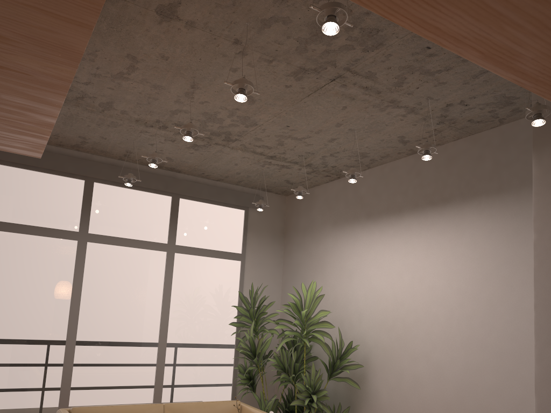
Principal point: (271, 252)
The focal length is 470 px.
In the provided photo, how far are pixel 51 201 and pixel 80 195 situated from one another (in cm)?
30

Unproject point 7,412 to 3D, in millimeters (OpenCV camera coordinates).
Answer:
(-2663, 1609, 4784)

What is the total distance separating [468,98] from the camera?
139 inches

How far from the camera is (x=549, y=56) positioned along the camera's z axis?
1.86 meters

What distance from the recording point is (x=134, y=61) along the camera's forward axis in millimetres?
3290

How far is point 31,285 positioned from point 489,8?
4.84m

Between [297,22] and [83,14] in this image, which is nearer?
[83,14]

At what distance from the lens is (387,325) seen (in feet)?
15.7

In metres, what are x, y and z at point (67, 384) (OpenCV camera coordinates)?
(-2.19, 1.41, 5.08)

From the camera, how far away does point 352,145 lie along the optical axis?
15.1 ft

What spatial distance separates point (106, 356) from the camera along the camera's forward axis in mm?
5313

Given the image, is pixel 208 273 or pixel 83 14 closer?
pixel 83 14

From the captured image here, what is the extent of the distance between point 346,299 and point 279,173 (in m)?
1.69

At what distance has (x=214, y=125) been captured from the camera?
14.2 ft

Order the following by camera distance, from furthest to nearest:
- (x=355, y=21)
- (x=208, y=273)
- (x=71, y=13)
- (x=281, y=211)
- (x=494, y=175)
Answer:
(x=281, y=211) > (x=208, y=273) > (x=494, y=175) > (x=355, y=21) > (x=71, y=13)

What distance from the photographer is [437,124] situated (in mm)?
4006

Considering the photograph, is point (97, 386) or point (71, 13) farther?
point (97, 386)

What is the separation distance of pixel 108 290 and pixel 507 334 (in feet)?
13.3

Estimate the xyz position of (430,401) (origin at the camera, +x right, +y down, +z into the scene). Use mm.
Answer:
(1411, 1325, 4226)

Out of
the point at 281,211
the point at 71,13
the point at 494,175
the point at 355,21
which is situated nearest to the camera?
the point at 71,13

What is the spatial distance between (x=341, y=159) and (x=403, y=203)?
81 cm

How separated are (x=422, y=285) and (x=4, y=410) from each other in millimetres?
4309

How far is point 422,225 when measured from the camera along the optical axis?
4550 mm
